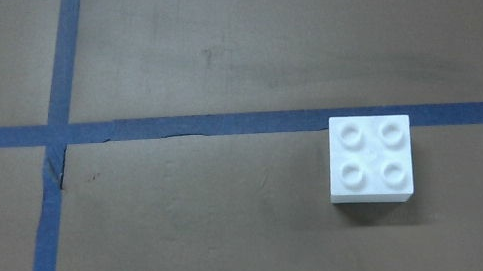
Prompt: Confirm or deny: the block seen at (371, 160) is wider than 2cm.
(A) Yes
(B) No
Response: A

